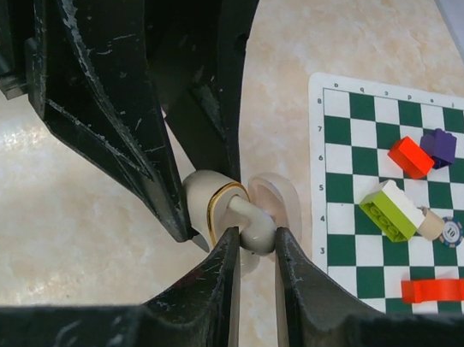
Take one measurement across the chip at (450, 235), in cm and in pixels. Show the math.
Real size ≈ 3.8 cm
Opposite edges: (448, 246), (455, 218)
Size in pixels = √((455 - 448)² + (246 - 218)²) = 29 px
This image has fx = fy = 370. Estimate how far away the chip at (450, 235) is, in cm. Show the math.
Distance from the camera = focal length × real size / size in pixels = 370 × 3.8 / 29 = 48.5 cm
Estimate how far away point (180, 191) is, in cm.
14.9
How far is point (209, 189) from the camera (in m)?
0.150
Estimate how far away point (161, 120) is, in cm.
12.9
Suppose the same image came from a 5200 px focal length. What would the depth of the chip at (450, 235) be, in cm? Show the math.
Distance from the camera = focal length × real size / size in pixels = 5200 × 3.8 / 29 = 681.4 cm
